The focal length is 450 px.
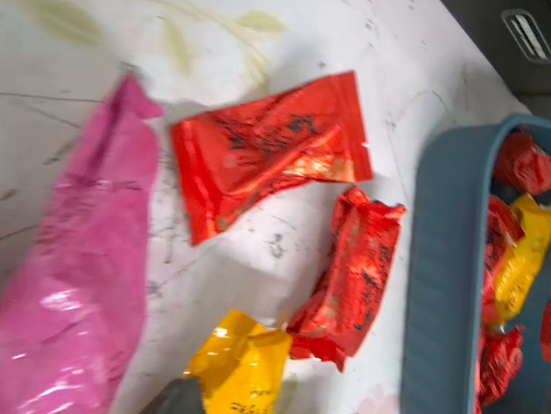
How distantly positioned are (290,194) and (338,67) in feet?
0.26

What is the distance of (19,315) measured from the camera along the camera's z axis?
15.3cm

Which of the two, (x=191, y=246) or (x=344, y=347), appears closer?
(x=191, y=246)

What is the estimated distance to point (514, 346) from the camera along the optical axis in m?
0.33

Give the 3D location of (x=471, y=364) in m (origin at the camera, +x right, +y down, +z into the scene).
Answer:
(0.119, 0.089, 0.268)

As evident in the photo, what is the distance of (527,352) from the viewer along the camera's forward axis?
386 mm

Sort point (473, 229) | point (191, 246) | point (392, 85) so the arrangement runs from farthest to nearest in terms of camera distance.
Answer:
1. point (392, 85)
2. point (473, 229)
3. point (191, 246)

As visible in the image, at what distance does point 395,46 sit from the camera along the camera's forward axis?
29.3 cm

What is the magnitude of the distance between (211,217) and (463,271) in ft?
0.52

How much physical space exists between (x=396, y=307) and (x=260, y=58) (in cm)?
19.0

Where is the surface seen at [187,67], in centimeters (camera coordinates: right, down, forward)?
(-3.9, -6.2, 22.2)

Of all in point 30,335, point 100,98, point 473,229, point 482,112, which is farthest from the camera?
point 482,112

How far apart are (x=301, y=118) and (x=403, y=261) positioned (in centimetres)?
14.5

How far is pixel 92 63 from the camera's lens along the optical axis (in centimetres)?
20.1

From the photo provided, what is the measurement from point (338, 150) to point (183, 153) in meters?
0.07

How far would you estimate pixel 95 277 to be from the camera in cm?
16.5

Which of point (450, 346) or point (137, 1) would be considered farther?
point (450, 346)

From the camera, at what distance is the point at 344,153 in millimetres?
229

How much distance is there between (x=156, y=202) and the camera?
22.3 cm

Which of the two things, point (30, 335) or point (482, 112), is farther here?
point (482, 112)

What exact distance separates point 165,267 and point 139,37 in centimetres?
9.7

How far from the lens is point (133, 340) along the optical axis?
7.35 inches

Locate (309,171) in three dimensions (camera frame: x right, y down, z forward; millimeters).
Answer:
(19, -17, 234)
